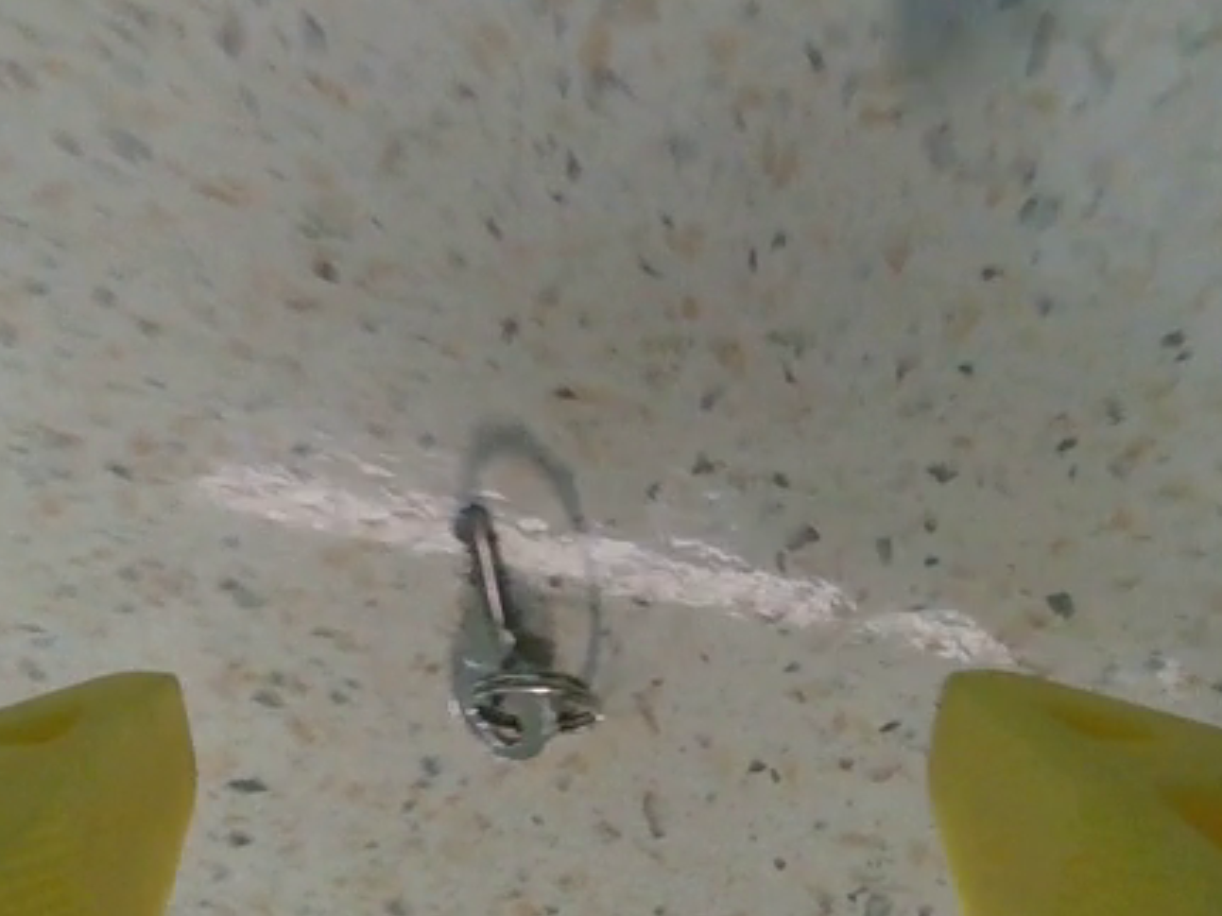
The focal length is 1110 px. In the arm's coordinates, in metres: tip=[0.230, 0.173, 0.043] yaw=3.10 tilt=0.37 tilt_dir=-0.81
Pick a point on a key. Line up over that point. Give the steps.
Key: at (497, 630)
Spot straight below the gripper: (636, 569)
Offset right in the picture ≈ -0.017 m
Offset up in the picture ≈ -0.010 m
Picture right, in the arm's axes = (cos(yaw), sin(yaw)) = (cos(3.10), sin(3.10)) = (-0.999, 0.042)
Picture up, in the arm's axes = (-sin(yaw), cos(yaw)) = (-0.042, -0.999)
Move = offset right × picture right + offset up × picture up = -0.017 × (-0.999, 0.042) + (-0.010) × (-0.042, -0.999) = (0.017, 0.009) m
Target = tip + move = (0.230, 0.173) + (0.017, 0.009) = (0.247, 0.182) m
Length of the move = √(0.017² + 0.009²) = 0.019 m
Already lined up (within 0.02 m)? 0.019 < 0.02, so yes
